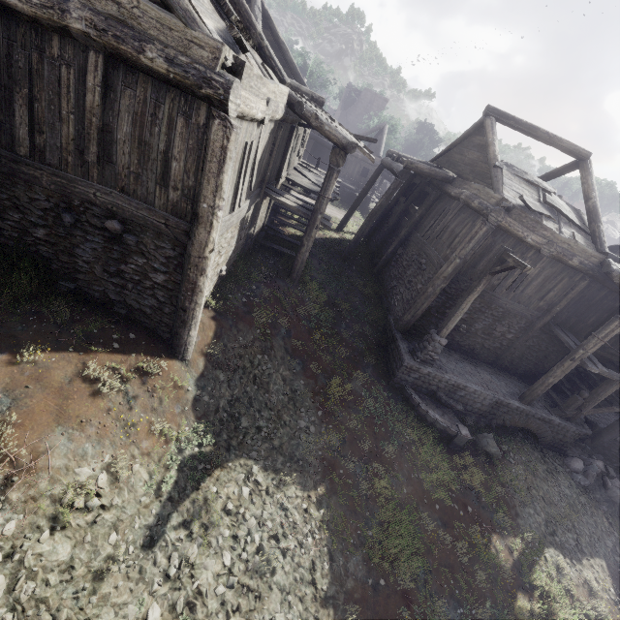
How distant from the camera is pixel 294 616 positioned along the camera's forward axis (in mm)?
5941

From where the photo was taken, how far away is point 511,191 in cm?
1124

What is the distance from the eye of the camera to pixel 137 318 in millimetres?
6945

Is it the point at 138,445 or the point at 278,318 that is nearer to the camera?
the point at 138,445

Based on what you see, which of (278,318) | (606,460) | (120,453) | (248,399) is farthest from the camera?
(606,460)

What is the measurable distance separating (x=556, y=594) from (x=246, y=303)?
39.7 feet

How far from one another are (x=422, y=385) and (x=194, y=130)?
10.6 metres

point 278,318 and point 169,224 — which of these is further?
point 278,318

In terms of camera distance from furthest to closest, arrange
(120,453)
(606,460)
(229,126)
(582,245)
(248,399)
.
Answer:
(606,460), (582,245), (248,399), (120,453), (229,126)

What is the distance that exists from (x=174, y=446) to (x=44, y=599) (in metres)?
2.75

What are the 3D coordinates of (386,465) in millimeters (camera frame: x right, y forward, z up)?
(2250, 9172, -4600)

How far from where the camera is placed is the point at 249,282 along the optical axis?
1046cm

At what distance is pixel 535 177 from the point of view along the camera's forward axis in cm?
1198

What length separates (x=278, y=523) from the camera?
6945 millimetres

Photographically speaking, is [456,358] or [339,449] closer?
[339,449]

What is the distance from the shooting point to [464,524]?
29.4 feet

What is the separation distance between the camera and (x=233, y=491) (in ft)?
22.9

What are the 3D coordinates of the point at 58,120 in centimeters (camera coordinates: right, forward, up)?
(-427, 527, 322)

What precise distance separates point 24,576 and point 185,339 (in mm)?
4199

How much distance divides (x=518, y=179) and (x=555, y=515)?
1205 cm

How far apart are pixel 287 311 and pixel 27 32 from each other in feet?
27.0

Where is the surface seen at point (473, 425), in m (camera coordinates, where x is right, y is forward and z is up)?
(6.33, 12.02, -4.49)

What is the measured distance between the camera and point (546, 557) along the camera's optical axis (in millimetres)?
9367
